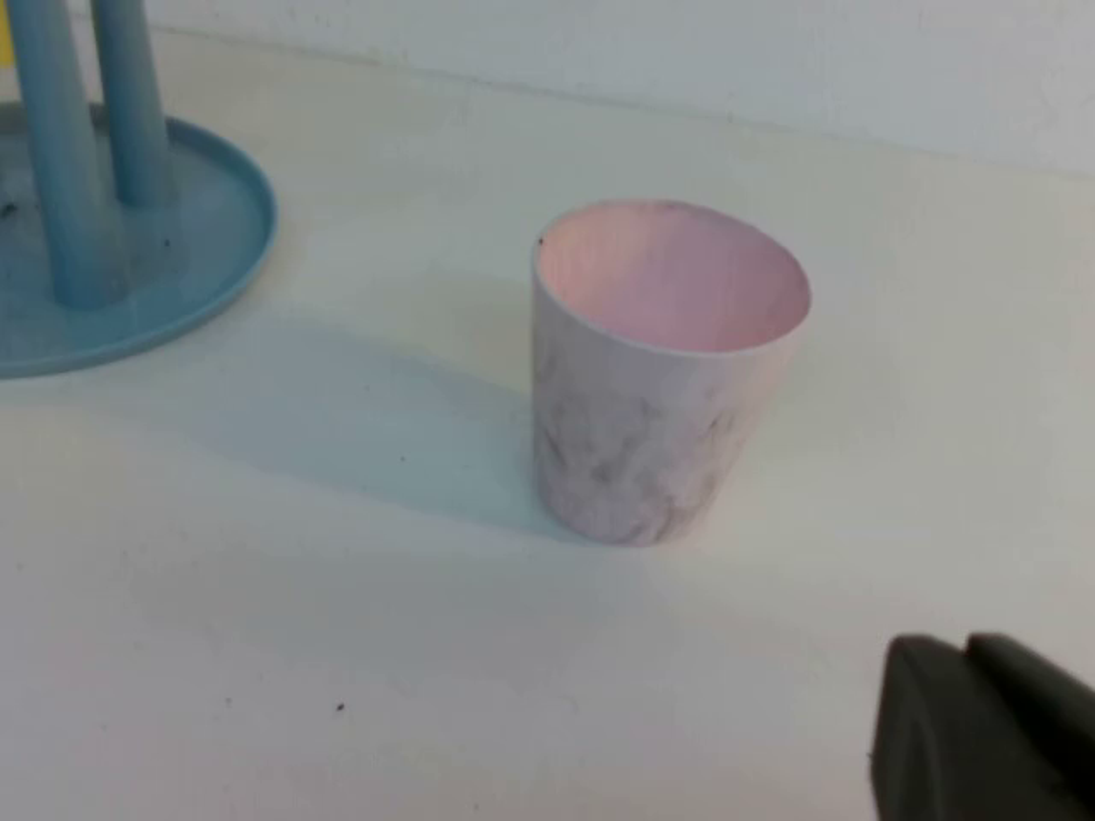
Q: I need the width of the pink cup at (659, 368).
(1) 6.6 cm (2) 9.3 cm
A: (1) 6.6 cm
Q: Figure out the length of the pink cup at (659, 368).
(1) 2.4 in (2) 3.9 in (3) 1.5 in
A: (2) 3.9 in
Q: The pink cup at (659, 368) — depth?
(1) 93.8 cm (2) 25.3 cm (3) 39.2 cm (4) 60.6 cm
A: (2) 25.3 cm
